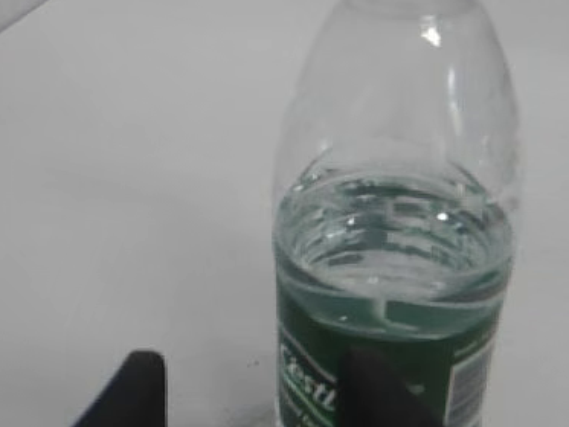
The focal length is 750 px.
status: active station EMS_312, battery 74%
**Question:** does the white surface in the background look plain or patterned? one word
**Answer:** Plain

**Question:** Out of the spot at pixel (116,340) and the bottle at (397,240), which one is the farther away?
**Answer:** the spot at pixel (116,340)

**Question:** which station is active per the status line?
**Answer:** The active station is EMS_312.

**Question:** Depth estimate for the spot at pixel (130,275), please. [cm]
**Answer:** around 32.5 centimeters

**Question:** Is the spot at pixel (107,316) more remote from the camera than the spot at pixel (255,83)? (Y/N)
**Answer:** N

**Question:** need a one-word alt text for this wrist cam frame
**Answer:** Bottle

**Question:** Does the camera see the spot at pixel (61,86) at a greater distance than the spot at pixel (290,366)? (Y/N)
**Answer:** Y

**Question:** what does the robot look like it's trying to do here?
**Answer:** It seems to be moving in to grasp the item in front of it.

